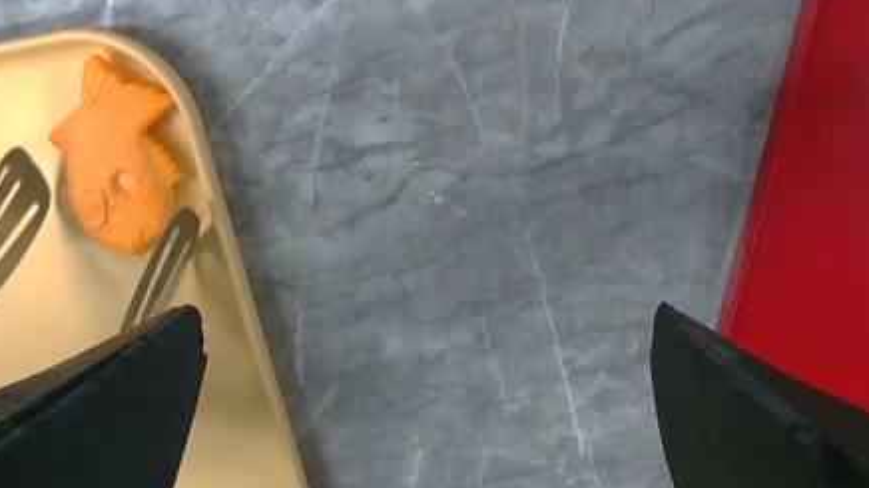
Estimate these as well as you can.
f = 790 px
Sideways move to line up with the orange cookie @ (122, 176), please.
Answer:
Left by 10.1 cm.
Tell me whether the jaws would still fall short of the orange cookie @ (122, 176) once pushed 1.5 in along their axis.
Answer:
Yes.
